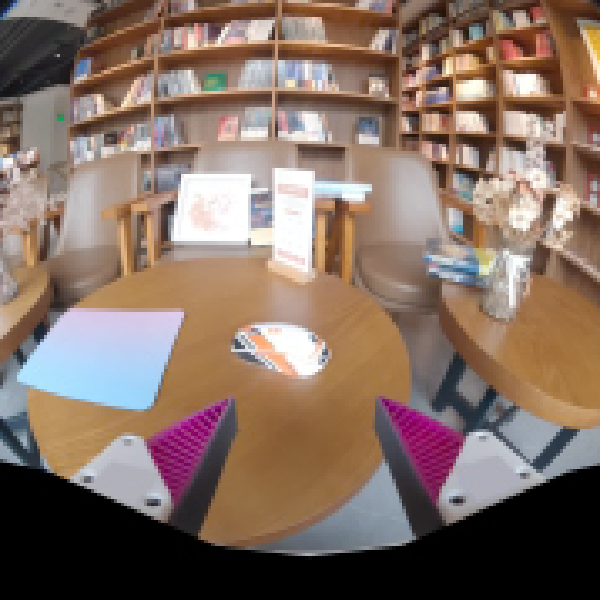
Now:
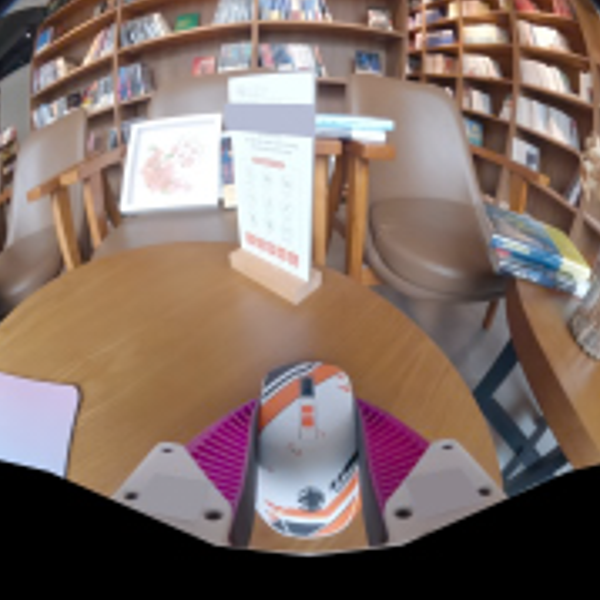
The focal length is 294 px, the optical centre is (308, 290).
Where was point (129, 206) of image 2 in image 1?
[179, 237]
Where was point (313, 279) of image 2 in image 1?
[312, 272]
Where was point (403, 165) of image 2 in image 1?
[386, 218]
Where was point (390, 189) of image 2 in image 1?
[375, 236]
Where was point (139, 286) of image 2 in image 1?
[212, 274]
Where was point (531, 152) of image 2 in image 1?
hidden
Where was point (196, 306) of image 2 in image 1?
[249, 283]
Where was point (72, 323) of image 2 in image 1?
[168, 288]
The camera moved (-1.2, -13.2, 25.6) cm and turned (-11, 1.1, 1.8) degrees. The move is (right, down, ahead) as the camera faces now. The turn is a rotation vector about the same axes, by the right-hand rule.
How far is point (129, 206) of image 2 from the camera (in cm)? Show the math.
Same point in image 1: (179, 237)
Lens distortion: too large to triangulate
Depth by eye ≈ 67.7 cm
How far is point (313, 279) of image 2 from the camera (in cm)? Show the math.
Same point in image 1: (312, 272)
Lens distortion: small
Without the rotation = (312, 272) rotated by (11, -1.1, -1.8) degrees = (305, 214)
Parallax in y = 214 − 279 = -65 px
Pixels from centre = 214 − 290 = -76 px
Depth = (focal length × move down − pixels from centre × move ahead) / parallax = (294 × (-13.2) − (-76) × 25.6) / (-65) = (-3880.8 − (-1945.6)) / (-65) = -1935.2 / (-65) = 29.8 cm
